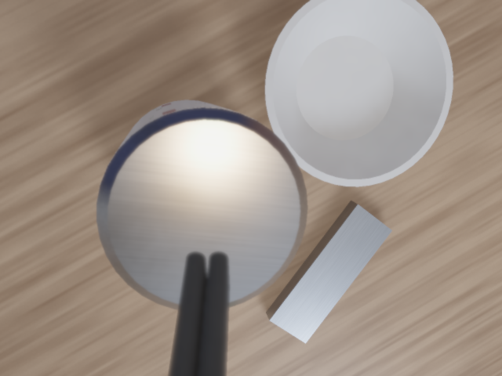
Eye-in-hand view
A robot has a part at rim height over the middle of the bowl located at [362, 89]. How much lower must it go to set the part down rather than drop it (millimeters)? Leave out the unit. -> 23
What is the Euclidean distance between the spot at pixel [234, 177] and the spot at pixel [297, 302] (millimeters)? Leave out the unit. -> 149
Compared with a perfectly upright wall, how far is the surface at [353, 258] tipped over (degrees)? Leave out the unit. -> 90
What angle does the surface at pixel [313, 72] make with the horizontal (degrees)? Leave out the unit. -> 0
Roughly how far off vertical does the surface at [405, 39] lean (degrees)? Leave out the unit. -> 40
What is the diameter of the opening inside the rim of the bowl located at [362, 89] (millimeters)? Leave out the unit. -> 97
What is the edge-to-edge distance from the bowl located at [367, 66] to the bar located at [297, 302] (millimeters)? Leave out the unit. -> 22
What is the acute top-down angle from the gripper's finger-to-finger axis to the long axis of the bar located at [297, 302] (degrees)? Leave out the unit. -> 52
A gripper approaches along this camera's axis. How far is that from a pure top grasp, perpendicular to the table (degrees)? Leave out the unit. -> 16
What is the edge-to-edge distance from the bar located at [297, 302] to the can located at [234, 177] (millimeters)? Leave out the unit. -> 56
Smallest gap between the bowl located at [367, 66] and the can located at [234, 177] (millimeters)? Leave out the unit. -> 11
